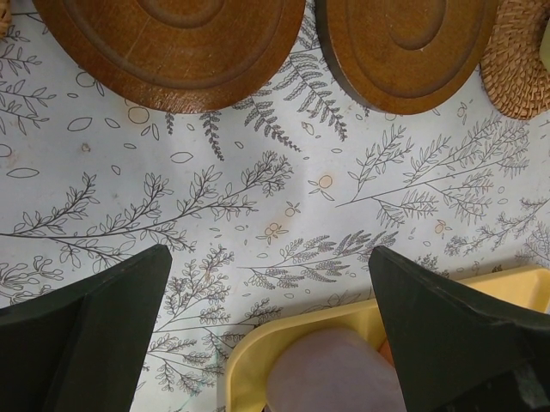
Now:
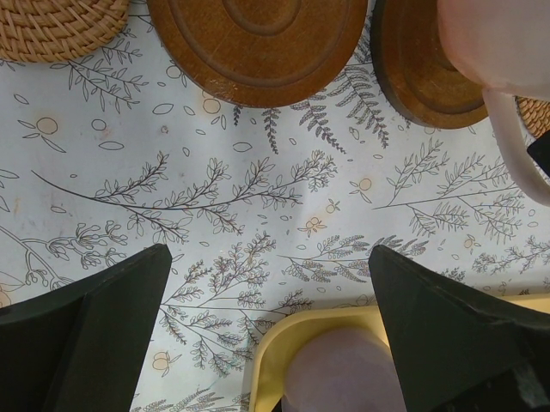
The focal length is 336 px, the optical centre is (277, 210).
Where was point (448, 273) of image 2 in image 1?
[420, 260]
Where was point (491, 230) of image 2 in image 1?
[461, 212]
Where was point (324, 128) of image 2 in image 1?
[273, 126]
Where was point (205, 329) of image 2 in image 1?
[168, 352]
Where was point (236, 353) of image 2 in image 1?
[206, 370]
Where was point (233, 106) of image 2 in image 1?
[164, 113]
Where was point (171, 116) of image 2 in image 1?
[91, 131]
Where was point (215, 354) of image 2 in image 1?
[183, 375]
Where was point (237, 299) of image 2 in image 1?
[199, 317]
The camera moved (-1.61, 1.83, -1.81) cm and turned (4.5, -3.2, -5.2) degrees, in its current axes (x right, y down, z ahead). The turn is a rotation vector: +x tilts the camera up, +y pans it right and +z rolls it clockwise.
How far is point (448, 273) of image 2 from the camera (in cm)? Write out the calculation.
Same point in image 1: (420, 260)
Lens distortion: small
Corrected for the turn = (420, 260) rotated by (-4.5, 3.2, 5.2) degrees = (439, 303)
Parallax in y = 303 - 273 = 30 px
Pixels from centre = 303 - 210 = 93 px
Depth = (focal length * move down - pixels from centre * move ahead) / parallax = (336 * 1.83 - 93 * (-1.81)) / 30 = (614.88 - (-168.33)) / 30 = 783.21 / 30 = 26.1 cm
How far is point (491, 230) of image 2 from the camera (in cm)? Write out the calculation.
Same point in image 1: (461, 212)
Lens distortion: small
Corrected for the turn = (461, 212) rotated by (-4.5, 3.2, 5.2) degrees = (485, 257)
Parallax in y = 257 - 230 = 27 px
Pixels from centre = 257 - 210 = 47 px
Depth = (focal length * move down - pixels from centre * move ahead) / parallax = (336 * 1.83 - 47 * (-1.81)) / 27 = (614.88 - (-85.07)) / 27 = 699.95 / 27 = 25.9 cm
